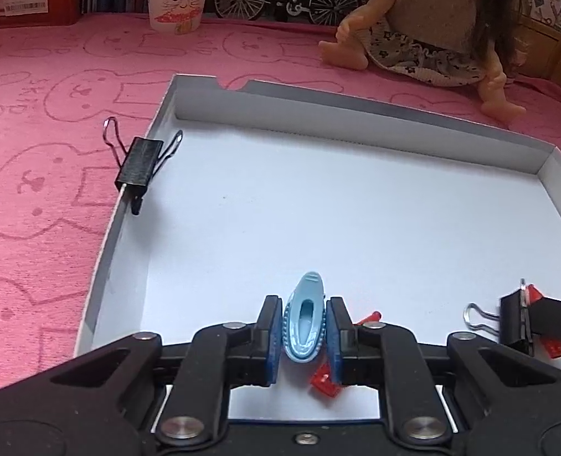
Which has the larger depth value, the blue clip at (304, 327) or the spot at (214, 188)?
Probably the spot at (214, 188).
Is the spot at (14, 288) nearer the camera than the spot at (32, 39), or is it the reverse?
Looks like the spot at (14, 288).
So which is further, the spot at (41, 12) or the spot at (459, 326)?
The more distant is the spot at (41, 12).
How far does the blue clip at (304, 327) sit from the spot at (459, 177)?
Roughly 192 mm.
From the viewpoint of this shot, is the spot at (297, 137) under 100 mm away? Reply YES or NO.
NO
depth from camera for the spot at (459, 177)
The spot at (459, 177) sits about 279 mm away.
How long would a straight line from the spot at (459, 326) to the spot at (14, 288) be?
My estimate is 219 mm.
